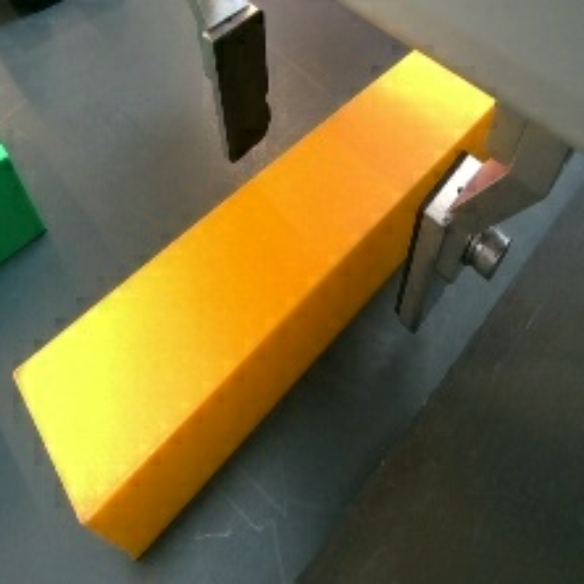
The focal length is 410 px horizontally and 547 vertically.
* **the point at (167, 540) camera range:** 4.7 inches
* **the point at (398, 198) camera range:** 5.1 inches
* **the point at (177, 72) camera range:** 8.6 inches
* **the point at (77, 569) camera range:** 4.5 inches
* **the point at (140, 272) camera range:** 4.6 inches
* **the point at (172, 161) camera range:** 7.4 inches
